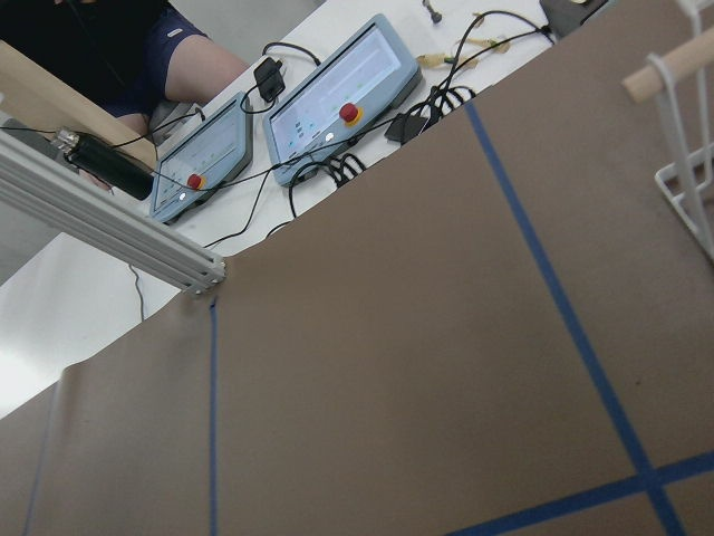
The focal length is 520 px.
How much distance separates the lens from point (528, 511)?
34.6 centimetres

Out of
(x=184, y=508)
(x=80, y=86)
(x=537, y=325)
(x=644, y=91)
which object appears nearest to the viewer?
(x=644, y=91)

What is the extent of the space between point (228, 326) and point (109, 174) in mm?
747

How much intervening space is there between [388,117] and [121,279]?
2.349 feet

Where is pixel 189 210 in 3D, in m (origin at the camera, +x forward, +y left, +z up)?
(1.075, 0.353, 0.116)

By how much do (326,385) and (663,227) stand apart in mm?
319

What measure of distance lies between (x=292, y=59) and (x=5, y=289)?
1.213m

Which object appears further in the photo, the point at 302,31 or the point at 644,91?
the point at 302,31

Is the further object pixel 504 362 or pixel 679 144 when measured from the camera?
pixel 504 362

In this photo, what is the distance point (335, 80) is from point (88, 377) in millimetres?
630

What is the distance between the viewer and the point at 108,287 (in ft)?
3.800

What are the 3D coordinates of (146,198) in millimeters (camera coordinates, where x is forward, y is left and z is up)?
(1251, 513, 165)

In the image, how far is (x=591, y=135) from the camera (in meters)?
0.445

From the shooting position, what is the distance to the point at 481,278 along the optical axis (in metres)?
0.450

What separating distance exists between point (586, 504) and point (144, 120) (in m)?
1.568

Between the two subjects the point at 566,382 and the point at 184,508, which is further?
the point at 184,508

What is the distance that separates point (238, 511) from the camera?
501 millimetres

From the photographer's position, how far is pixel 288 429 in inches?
19.99

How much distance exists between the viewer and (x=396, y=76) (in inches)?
30.90

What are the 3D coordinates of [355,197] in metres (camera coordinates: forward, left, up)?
(0.602, 0.004, 0.081)

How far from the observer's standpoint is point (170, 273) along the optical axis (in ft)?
2.147

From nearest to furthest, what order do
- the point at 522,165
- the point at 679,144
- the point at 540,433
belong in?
1. the point at 679,144
2. the point at 540,433
3. the point at 522,165

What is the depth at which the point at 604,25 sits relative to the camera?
1.612ft
